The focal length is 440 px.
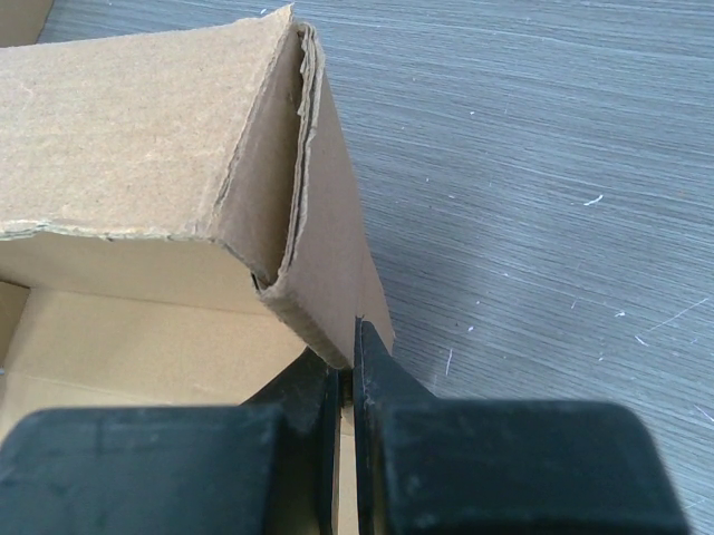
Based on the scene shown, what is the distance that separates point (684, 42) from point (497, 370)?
0.797ft

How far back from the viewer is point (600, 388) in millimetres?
251

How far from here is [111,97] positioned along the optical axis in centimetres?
8.4

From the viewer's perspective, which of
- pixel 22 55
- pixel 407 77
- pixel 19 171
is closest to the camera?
pixel 19 171

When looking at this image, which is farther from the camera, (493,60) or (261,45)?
(493,60)

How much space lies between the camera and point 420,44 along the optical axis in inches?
13.14

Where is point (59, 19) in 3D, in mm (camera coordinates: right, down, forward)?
(-310, -270, 462)

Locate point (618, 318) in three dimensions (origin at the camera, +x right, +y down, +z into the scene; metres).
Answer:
(0.158, 0.027, 0.257)

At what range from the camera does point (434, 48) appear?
32.9 centimetres

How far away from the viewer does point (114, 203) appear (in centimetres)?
6.6

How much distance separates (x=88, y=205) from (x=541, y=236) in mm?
267

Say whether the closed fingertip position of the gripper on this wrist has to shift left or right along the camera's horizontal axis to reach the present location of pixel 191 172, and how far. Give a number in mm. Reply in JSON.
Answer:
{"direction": "left", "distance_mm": 22}

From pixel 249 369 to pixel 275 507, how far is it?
0.234 meters

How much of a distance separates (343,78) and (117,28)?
10.25 inches

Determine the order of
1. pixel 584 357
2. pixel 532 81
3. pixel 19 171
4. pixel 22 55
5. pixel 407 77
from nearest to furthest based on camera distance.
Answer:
pixel 19 171 → pixel 22 55 → pixel 584 357 → pixel 532 81 → pixel 407 77

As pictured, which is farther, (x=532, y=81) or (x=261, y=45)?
(x=532, y=81)

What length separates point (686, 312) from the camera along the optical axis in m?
0.248

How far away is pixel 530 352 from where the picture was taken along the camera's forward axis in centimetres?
26.6

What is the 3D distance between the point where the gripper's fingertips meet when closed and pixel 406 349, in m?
0.147

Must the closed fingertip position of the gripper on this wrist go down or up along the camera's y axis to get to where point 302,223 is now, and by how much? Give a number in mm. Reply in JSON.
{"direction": "up", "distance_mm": 27}

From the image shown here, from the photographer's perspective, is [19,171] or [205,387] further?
[205,387]

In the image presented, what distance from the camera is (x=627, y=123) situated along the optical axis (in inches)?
10.97

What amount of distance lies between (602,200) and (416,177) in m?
0.120

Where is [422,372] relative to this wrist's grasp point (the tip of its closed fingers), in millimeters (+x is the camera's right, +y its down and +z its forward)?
(48, 47, 132)

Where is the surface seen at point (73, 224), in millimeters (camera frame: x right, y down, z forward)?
(-41, -7, 64)

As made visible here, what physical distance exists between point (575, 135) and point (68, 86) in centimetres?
28.9

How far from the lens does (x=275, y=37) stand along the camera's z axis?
0.279 ft
